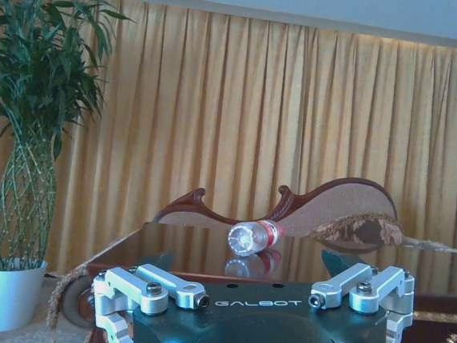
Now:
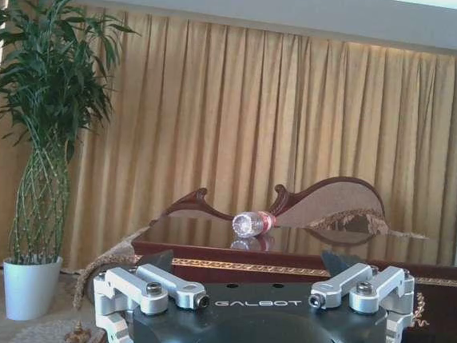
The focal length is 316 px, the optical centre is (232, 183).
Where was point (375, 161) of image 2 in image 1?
[385, 161]
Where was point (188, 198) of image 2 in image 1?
[185, 199]
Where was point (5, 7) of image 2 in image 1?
out of view
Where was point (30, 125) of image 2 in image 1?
[12, 117]
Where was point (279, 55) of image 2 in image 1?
[284, 47]
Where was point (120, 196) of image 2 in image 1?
[113, 195]
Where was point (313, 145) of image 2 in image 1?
[319, 144]
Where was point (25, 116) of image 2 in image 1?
[7, 108]
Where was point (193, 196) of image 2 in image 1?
[191, 197]
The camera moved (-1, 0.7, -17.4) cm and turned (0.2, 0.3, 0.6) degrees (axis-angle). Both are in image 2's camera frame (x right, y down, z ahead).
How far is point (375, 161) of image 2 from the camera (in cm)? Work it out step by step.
Match in image 1: (385, 161)
Lens distortion: small
Corrected for the turn = (385, 161) rotated by (-0.2, -0.3, -0.6) degrees = (383, 161)
Shift in x = 383 - 375 = 8 px, too small to triangulate
Estimated depth ≈ 290.9 cm
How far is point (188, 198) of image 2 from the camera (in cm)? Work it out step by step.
Match in image 1: (185, 199)
Lens distortion: small
Corrected for the turn = (185, 199) rotated by (-0.2, -0.3, -0.6) degrees = (183, 201)
Shift in x = 183 - 188 = -5 px, too small to triangulate
Estimated depth ≈ 221.4 cm
